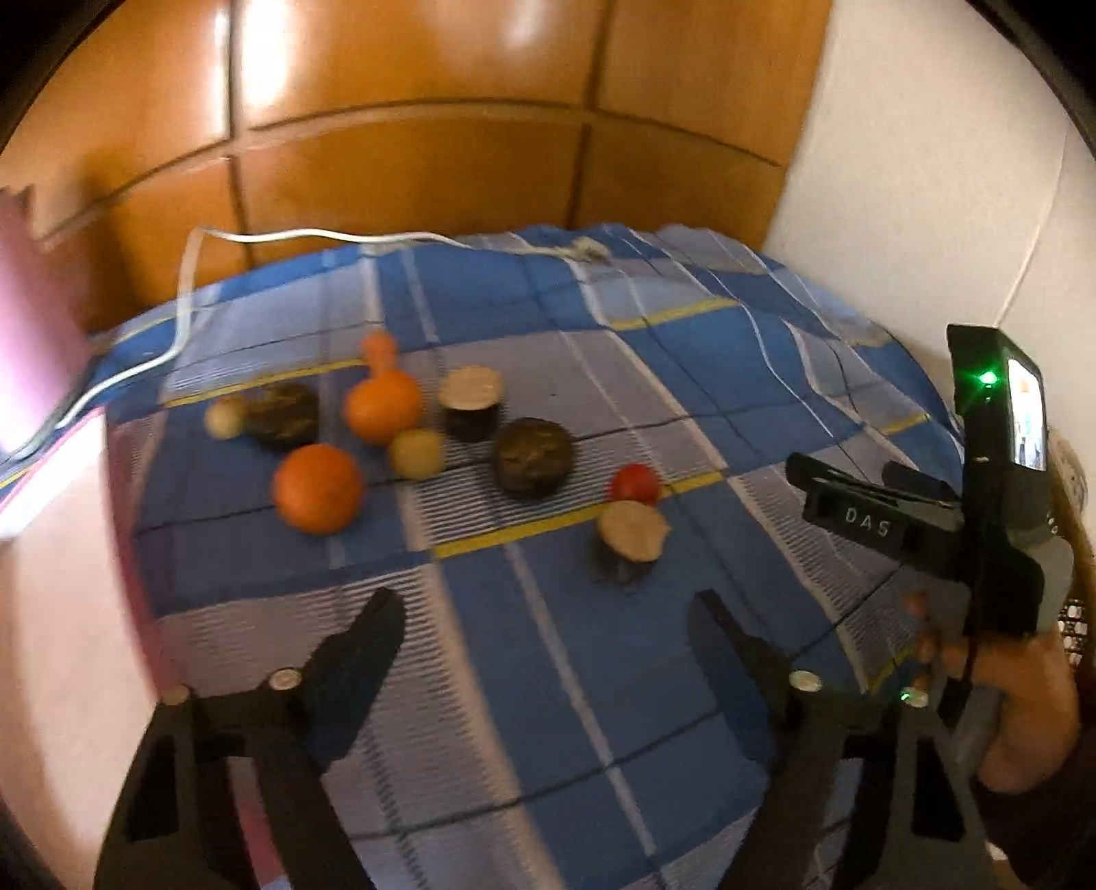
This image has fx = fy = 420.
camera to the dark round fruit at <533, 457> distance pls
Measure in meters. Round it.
0.19
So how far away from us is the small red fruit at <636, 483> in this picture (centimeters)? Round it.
19
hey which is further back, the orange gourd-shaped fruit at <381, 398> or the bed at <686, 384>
bed
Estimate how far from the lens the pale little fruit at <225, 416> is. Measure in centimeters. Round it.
19
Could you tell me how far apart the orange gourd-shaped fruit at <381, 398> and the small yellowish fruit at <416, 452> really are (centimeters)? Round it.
3
